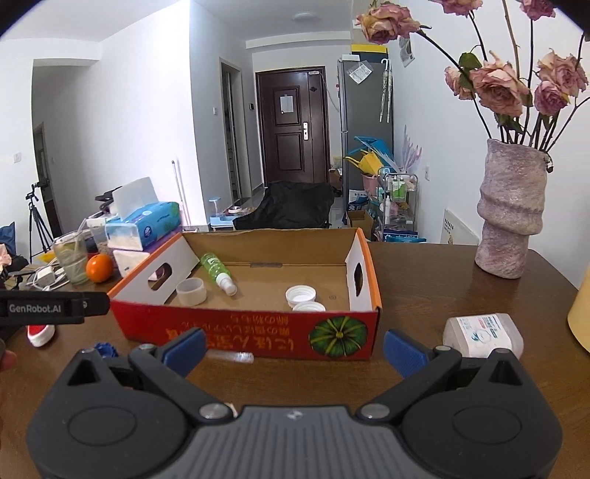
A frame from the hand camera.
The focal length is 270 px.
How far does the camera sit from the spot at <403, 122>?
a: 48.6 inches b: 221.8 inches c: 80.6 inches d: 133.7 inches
c
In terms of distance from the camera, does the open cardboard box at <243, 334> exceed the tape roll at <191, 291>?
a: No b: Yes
a
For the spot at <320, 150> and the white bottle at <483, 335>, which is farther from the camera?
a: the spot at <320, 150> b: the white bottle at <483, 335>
a
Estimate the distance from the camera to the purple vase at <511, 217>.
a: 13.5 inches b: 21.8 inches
a
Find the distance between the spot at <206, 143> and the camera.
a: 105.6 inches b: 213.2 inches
a
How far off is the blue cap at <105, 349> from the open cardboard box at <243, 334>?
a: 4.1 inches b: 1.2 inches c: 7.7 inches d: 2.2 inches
c
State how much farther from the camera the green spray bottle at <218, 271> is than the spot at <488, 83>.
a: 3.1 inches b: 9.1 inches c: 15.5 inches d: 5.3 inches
b
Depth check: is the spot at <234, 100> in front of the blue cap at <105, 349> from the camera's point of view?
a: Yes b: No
b
